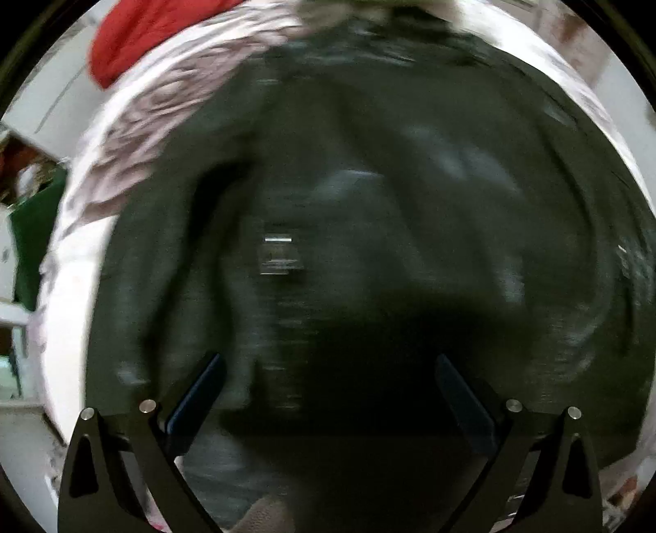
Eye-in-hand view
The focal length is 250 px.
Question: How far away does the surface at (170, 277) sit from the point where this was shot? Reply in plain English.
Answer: I'd say 0.138 m.

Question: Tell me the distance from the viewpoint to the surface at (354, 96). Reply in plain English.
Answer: Somewhere near 0.170 m.

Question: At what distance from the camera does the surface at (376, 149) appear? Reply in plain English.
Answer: It's 0.151 m away.

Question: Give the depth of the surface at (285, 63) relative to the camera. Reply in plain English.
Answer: About 0.192 m.

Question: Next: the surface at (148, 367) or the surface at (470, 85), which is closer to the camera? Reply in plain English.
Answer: The nearer one is the surface at (148, 367).

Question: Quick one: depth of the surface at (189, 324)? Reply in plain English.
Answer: Around 0.132 m.

